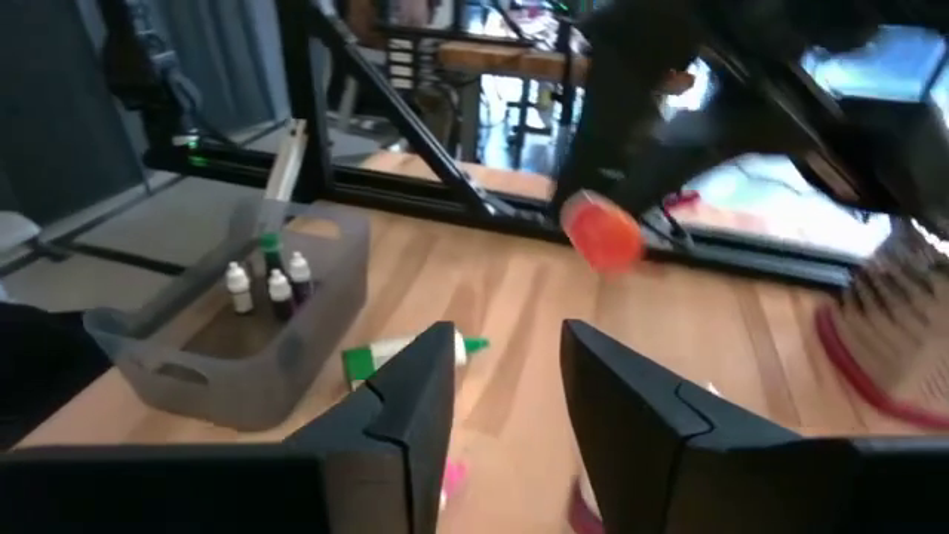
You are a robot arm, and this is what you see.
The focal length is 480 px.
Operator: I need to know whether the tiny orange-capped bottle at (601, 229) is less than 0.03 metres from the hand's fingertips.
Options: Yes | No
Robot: No
